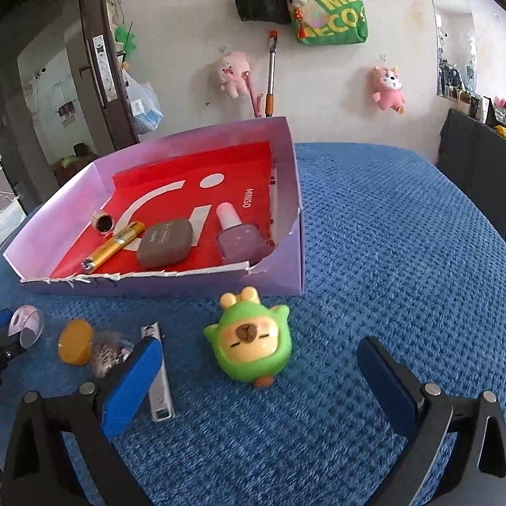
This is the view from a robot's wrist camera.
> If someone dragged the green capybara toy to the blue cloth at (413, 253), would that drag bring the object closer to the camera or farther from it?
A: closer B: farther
B
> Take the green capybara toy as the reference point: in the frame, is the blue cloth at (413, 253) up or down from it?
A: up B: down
A
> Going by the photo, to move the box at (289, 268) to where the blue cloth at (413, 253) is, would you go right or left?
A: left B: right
B
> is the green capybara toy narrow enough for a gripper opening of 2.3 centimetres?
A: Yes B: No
B
